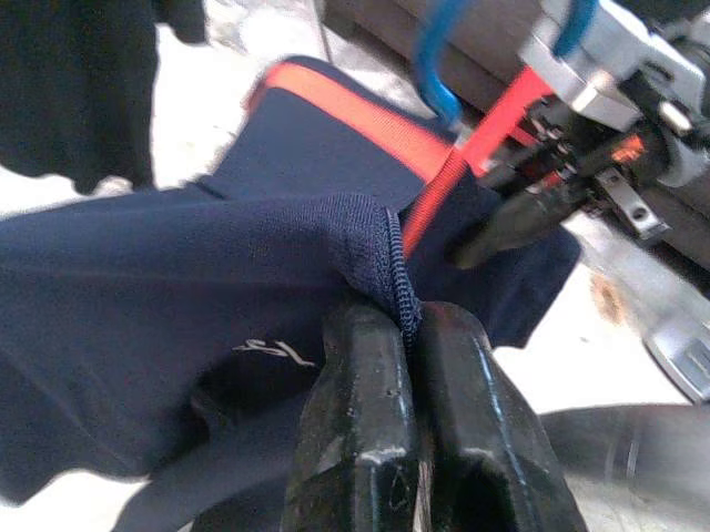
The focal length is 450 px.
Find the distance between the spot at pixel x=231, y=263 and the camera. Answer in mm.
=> 107 millimeters
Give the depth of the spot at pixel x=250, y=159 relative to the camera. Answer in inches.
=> 6.6 inches
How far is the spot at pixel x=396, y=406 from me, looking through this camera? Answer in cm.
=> 6.1 centimeters
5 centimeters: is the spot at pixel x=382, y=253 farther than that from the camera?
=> yep
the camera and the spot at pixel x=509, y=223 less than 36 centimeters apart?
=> yep
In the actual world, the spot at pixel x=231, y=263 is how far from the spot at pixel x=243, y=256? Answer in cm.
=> 0.5 centimeters
